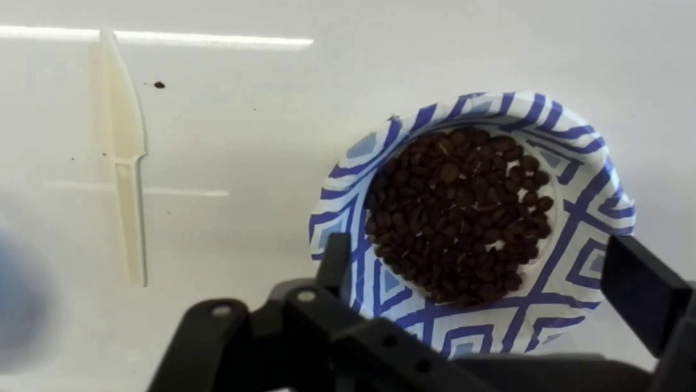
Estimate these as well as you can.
**Starting from the middle of the photo, should the arm slide left or right to avoid the pale plastic knife seen at (126, 131)?**
right

**If this image were projected onto a see-through screen, is the pale plastic knife seen at (126, 131) on the left or right for viewers on the projector's side?**
left

